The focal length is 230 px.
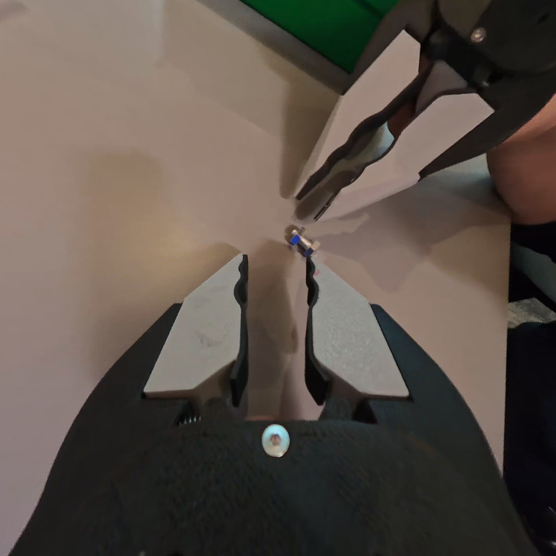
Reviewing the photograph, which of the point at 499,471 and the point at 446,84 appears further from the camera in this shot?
the point at 446,84

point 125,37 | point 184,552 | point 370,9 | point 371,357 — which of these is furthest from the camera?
point 370,9

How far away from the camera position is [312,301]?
110 mm

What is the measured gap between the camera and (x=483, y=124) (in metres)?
0.12

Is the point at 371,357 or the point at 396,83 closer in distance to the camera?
the point at 371,357

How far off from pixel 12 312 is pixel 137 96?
162 mm

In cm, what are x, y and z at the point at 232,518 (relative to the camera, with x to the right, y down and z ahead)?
(-0.8, 4.1, 4.0)

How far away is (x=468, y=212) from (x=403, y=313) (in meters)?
0.15

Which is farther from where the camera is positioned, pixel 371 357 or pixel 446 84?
pixel 446 84

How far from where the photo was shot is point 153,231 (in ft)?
0.49

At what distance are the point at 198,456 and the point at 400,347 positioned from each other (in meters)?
0.06

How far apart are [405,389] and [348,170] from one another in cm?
20.0

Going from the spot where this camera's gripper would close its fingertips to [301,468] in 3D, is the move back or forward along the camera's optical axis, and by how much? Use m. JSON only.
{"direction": "back", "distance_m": 0.107}

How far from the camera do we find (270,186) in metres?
0.18

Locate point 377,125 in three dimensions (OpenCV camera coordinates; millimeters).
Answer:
(63, -97, 148)

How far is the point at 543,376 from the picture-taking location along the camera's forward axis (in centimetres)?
25.4

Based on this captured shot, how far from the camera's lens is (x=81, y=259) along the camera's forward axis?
0.436 ft

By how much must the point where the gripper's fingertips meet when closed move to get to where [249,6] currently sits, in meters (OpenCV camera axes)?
(-0.028, -0.256, 0.080)

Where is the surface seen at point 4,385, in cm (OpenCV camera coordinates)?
(-12.9, 5.1, 11.0)

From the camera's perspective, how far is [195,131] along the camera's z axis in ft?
0.58

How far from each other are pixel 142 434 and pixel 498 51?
0.20m

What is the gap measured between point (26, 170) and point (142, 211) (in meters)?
0.07

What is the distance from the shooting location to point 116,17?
0.18m

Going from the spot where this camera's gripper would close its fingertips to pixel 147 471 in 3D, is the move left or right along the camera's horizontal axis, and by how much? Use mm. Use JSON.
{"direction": "left", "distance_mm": 25}

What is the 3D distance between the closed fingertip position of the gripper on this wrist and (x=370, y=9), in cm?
23.7

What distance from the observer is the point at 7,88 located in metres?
0.14

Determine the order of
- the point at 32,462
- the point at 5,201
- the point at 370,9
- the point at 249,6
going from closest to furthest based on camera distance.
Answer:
the point at 32,462 < the point at 5,201 < the point at 370,9 < the point at 249,6
